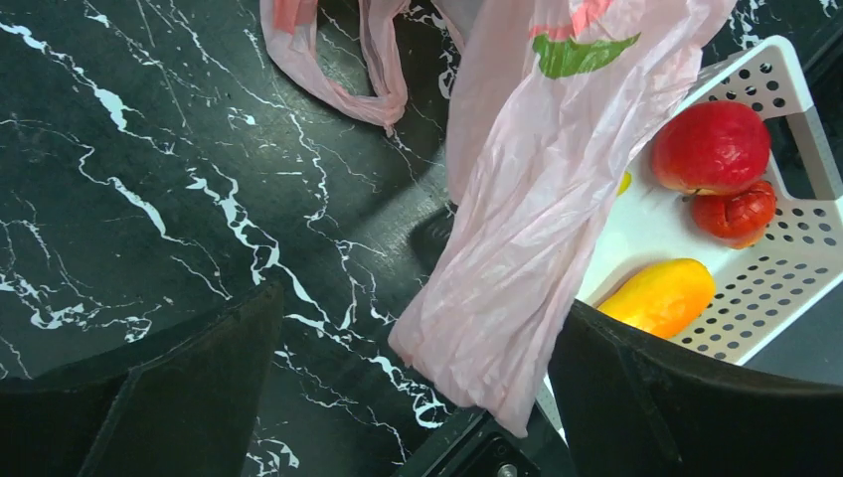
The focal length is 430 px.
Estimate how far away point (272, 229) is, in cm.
31.4
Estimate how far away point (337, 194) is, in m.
0.322
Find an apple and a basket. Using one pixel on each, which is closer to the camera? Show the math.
Apple: at (712, 141), depth ≈ 32.1 cm
Basket: at (776, 275), depth ≈ 38.1 cm
Compare the depths: 32.1 < 38.1
Closer: apple
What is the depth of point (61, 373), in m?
0.075
